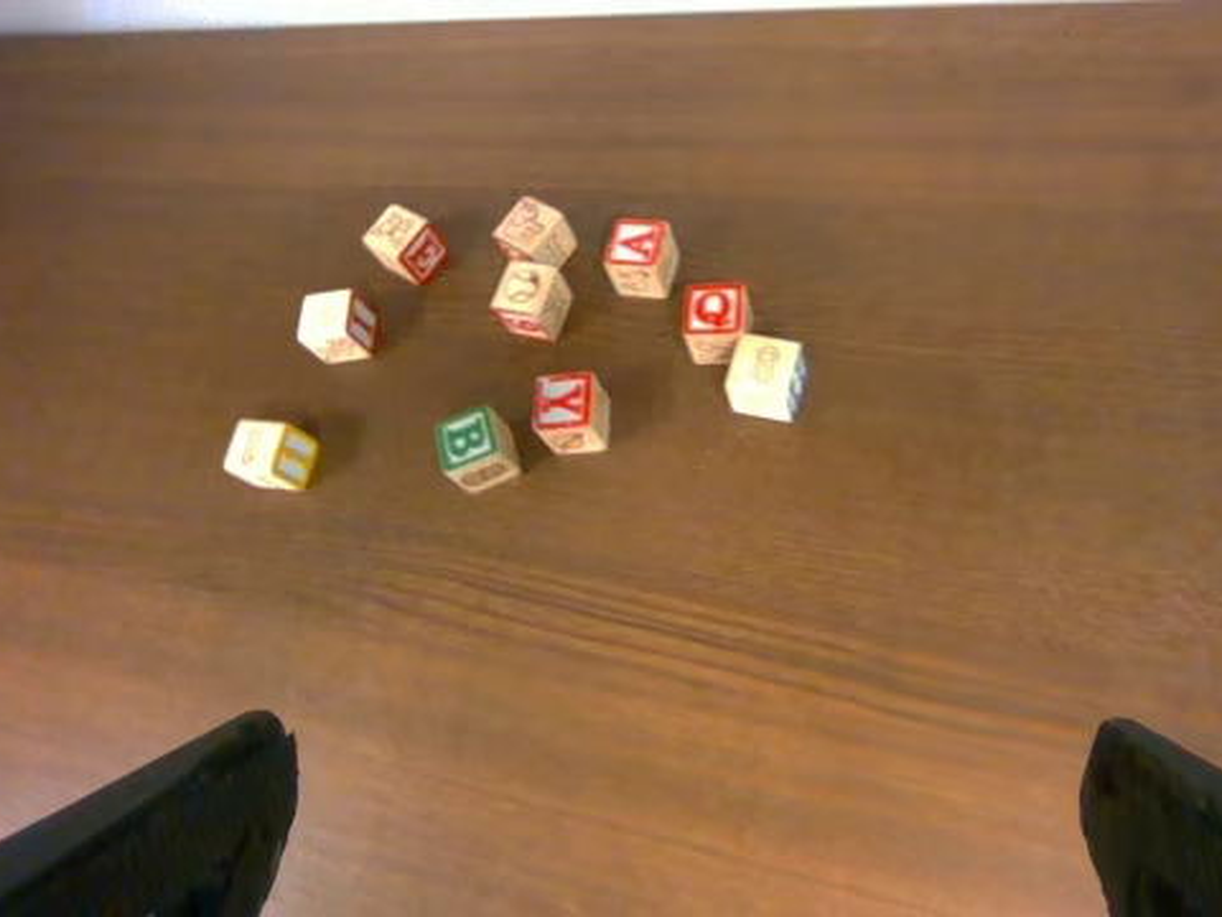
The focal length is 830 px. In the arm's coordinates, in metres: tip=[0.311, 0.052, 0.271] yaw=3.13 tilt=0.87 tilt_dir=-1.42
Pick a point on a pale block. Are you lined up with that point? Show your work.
Pale block: pixel (770, 357)
Spot straight below the gripper: (814, 810)
Offset right in the picture ≈ -0.008 m
Offset up in the picture ≈ 0.205 m
Picture right, in the arm's axes = (cos(yaw), sin(yaw)) = (cos(3.13), sin(3.13)) = (-1.000, 0.012)
Picture up, in the arm's axes = (-sin(yaw), cos(yaw)) = (-0.012, -1.000)
Move = offset right * picture right + offset up * picture up = -0.008 * (-1.000, 0.012) + 0.205 * (-0.012, -1.000) = (0.006, -0.205) m
New position = tip + move = (0.311, 0.052) + (0.006, -0.205) = (0.317, -0.153) m
Distance to move = sqrt(0.006^2 + (-0.205)^2) = 0.205 m
Lined up (within 0.02 m)? 0.205 >= 0.02, so no
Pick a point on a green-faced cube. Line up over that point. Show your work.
Green-faced cube: pixel (474, 434)
Spot straight below the gripper: (814, 810)
Offset right in the picture ≈ -0.161 m
Offset up in the picture ≈ 0.176 m
Picture right, in the arm's axes = (cos(yaw), sin(yaw)) = (cos(3.13), sin(3.13)) = (-1.000, 0.012)
Picture up, in the arm's axes = (-sin(yaw), cos(yaw)) = (-0.012, -1.000)
Move = offset right * picture right + offset up * picture up = -0.161 * (-1.000, 0.012) + 0.176 * (-0.012, -1.000) = (0.159, -0.178) m
New position = tip + move = (0.311, 0.052) + (0.159, -0.178) = (0.470, -0.126) m
Distance to move = sqrt(0.159^2 + (-0.178)^2) = 0.239 m
Lined up before the move (within 0.02 m)? 0.239 >= 0.02, so no
